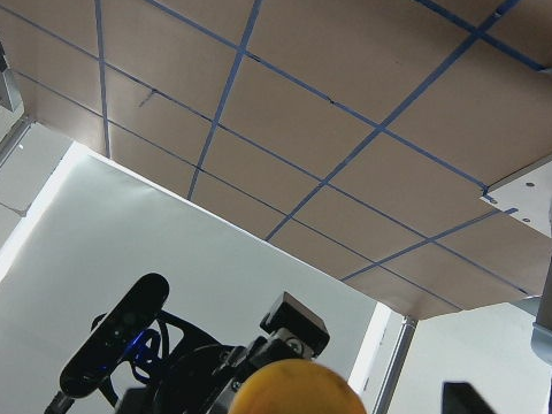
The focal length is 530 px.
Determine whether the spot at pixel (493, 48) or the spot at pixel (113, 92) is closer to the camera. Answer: spot at pixel (493, 48)
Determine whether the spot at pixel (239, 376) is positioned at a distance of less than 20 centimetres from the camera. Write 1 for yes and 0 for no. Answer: 0
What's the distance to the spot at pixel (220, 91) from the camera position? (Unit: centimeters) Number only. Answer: 91.9
